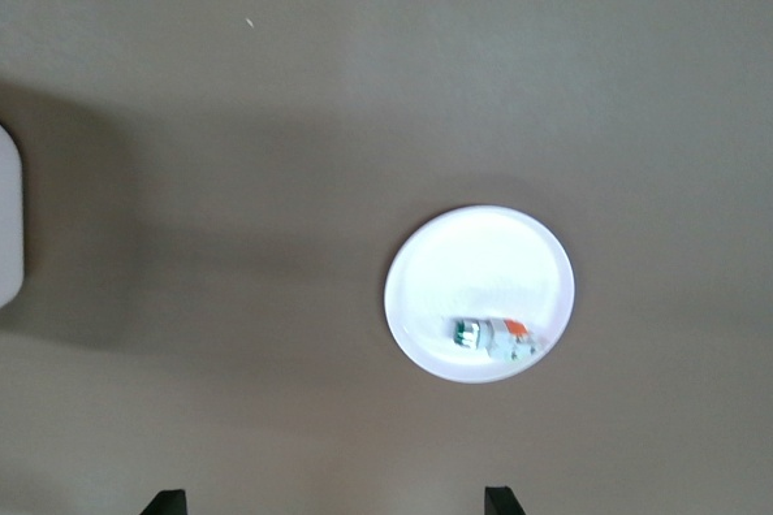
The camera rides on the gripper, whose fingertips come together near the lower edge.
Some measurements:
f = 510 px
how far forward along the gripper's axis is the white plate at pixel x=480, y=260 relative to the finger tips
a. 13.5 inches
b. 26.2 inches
a.
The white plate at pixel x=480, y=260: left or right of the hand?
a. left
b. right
b.
